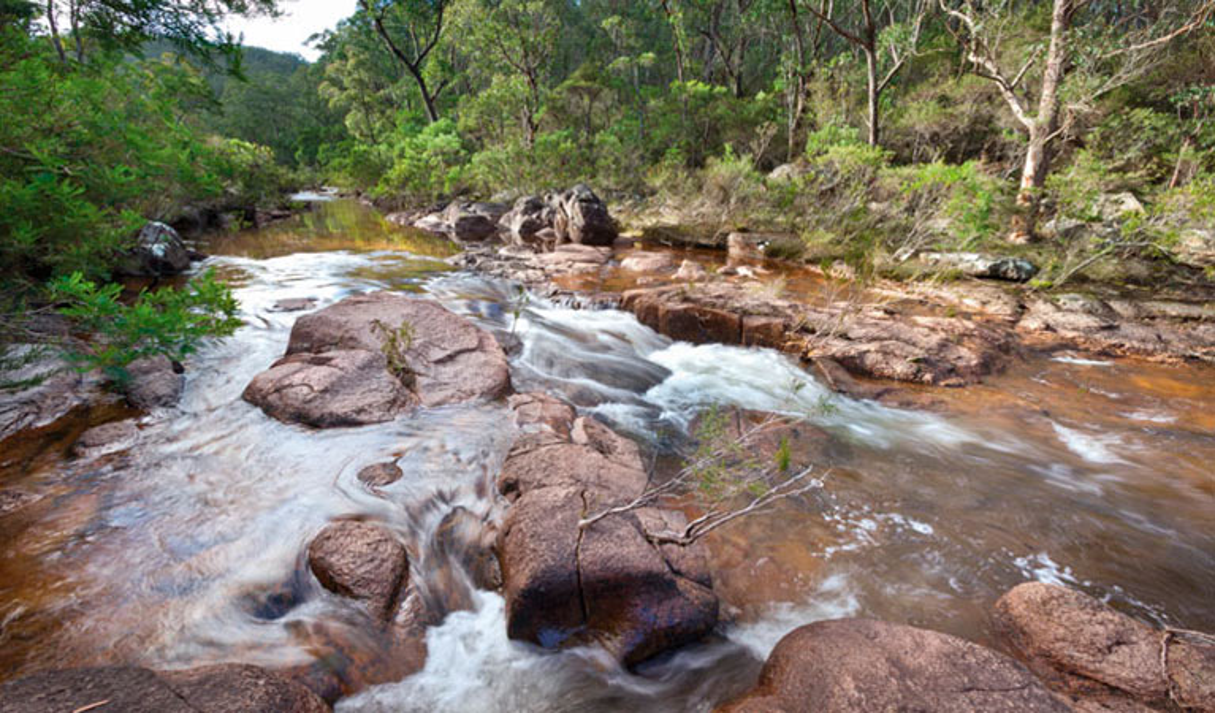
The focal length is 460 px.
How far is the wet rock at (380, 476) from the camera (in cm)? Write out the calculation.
Opposite edges: (357, 477), (403, 471)
True span ≈ 33.7 cm
Apparent span = √((403 − 357)² + (477 − 471)²) = 46 px
Distance = focal length × true span / apparent span = 460 × 33.7 / 46 = 337.0 cm
